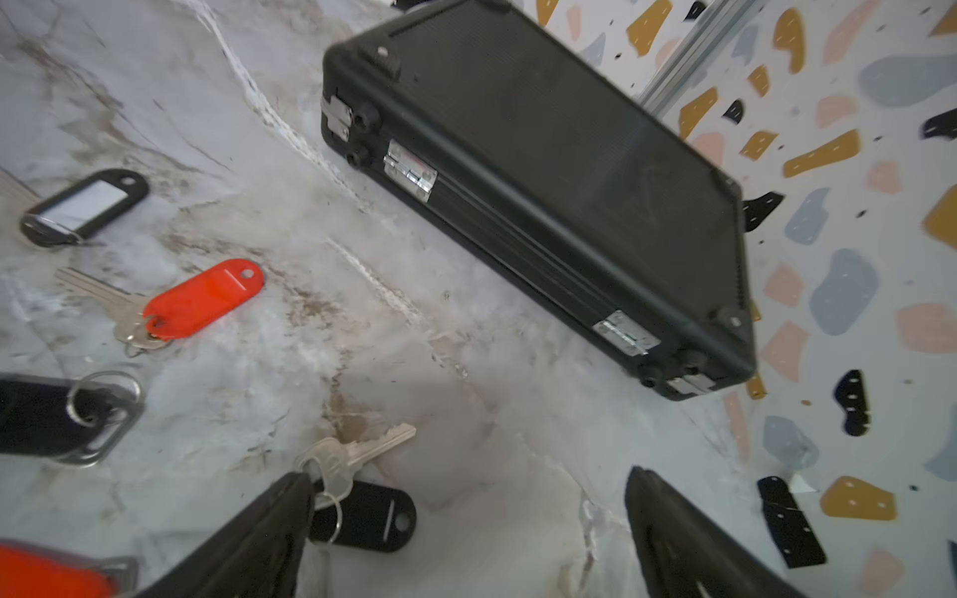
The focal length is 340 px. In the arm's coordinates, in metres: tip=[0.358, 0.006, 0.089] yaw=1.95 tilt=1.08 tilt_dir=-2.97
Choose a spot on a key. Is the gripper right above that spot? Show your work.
Key: at (340, 459)
Going straight down, the gripper lands at: (417, 504)
Gap right in the picture ≈ -0.036 m
Gap up in the picture ≈ 0.014 m
Picture right, in the arm's axes = (cos(yaw), sin(yaw)) = (cos(1.95), sin(1.95)) = (-0.370, 0.929)
Picture up, in the arm's axes = (-sin(yaw), cos(yaw)) = (-0.929, -0.370)
Move = gap right * picture right + gap up * picture up = -0.036 * (-0.370, 0.929) + 0.014 * (-0.929, -0.370) = (0.000, -0.039) m
New position = tip + move = (0.358, 0.006) + (0.000, -0.039) = (0.358, -0.033) m
Distance to move = sqrt(0.000^2 + (-0.039)^2) = 0.039 m
Lined up (within 0.02 m)? 0.039 >= 0.02, so no
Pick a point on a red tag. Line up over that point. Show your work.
Red tag: at (181, 310)
Going straight down, the gripper lands at: (417, 504)
Gap right in the picture ≈ -0.115 m
Gap up in the picture ≈ 0.066 m
Picture right, in the arm's axes = (cos(yaw), sin(yaw)) = (cos(1.95), sin(1.95)) = (-0.370, 0.929)
Picture up, in the arm's axes = (-sin(yaw), cos(yaw)) = (-0.929, -0.370)
Move = gap right * picture right + gap up * picture up = -0.115 * (-0.370, 0.929) + 0.066 * (-0.929, -0.370) = (-0.019, -0.131) m
New position = tip + move = (0.358, 0.006) + (-0.019, -0.131) = (0.339, -0.125) m
Distance to move = sqrt((-0.019)^2 + (-0.131)^2) = 0.132 m
Lined up to begin with (within 0.02 m)? 0.132 >= 0.02, so no
